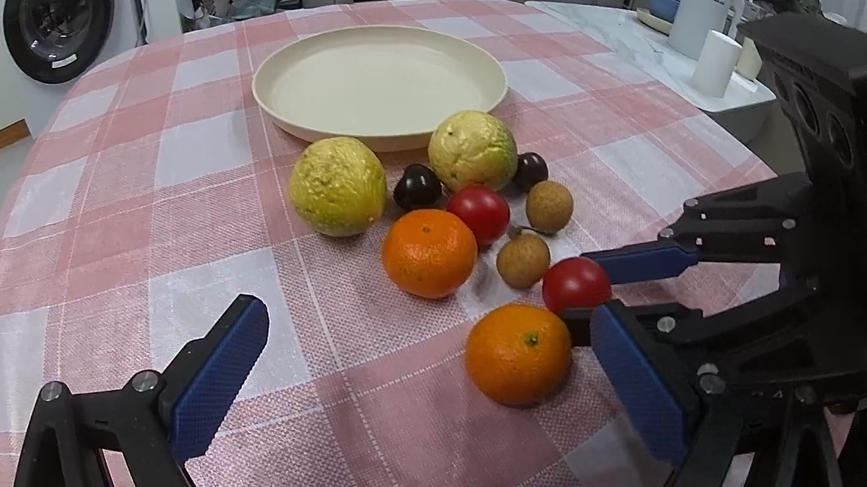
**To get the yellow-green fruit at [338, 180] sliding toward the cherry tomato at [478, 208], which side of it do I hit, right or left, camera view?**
left

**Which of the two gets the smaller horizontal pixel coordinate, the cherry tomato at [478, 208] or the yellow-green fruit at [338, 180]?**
the yellow-green fruit

